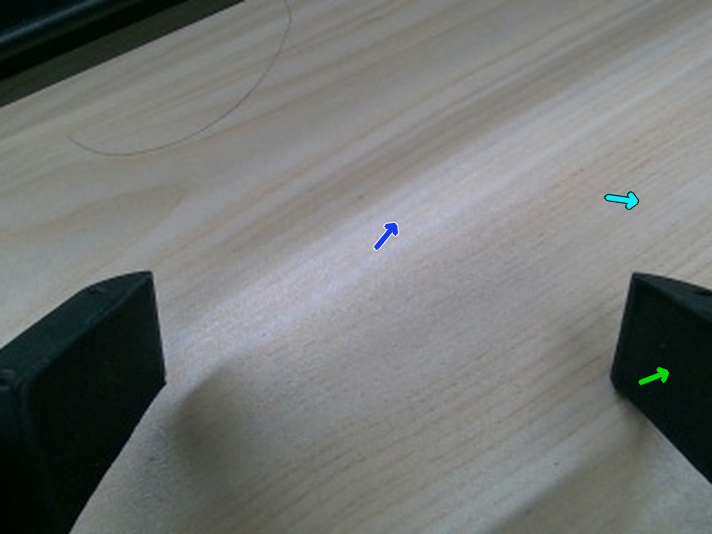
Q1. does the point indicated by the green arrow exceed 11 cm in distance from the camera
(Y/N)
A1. N

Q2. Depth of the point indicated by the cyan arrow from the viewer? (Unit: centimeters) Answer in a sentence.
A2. The camera's distance to the point indicated by the cyan arrow comes out to 14.4 cm.

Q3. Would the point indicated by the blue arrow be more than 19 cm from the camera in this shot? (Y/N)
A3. N

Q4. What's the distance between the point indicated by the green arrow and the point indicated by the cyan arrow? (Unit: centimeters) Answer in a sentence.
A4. The point indicated by the green arrow and the point indicated by the cyan arrow are 7.7 cm apart.

